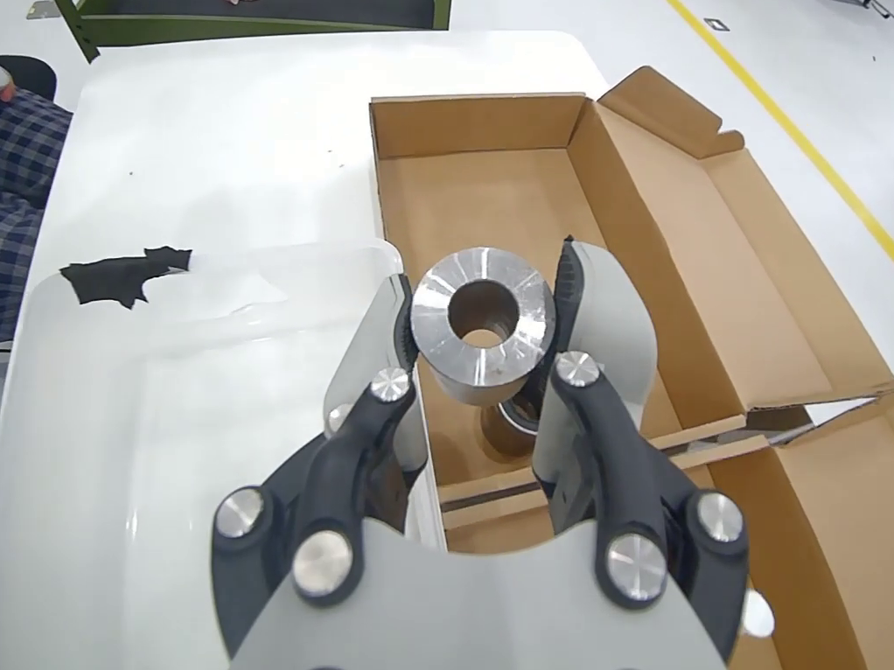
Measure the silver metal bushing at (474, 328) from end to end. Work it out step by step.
True size ≈ 3.9 cm
Opposite edges: (433, 370), (534, 269)
Apparent size = √((534 − 433)² + (370 − 269)²) = 143 px
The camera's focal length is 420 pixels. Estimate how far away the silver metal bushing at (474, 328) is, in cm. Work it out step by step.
Depth = focal length × true size ÷ apparent size = 420 × 3.9 ÷ 143 = 11.5 cm
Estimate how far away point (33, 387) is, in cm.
19.6
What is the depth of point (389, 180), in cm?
40.0
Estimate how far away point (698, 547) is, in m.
0.06
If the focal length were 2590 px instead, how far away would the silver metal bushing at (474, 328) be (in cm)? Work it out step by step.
Depth = focal length × true size ÷ apparent size = 2590 × 3.9 ÷ 143 = 70.6 cm
